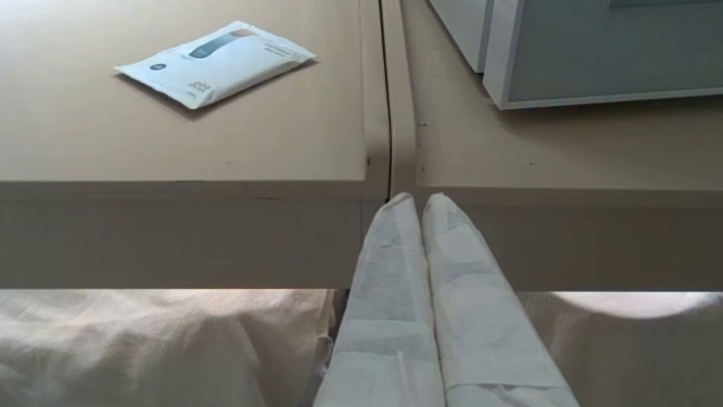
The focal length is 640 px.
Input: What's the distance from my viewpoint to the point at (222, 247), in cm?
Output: Maybe 43.3cm.
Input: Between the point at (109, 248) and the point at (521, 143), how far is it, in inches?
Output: I'd say 11.2in.
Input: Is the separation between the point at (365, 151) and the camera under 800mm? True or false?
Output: true
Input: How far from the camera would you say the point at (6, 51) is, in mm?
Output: The depth is 532mm.
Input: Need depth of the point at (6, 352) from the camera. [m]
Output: Around 0.689m.
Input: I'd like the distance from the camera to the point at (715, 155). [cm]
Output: The depth is 43.4cm.
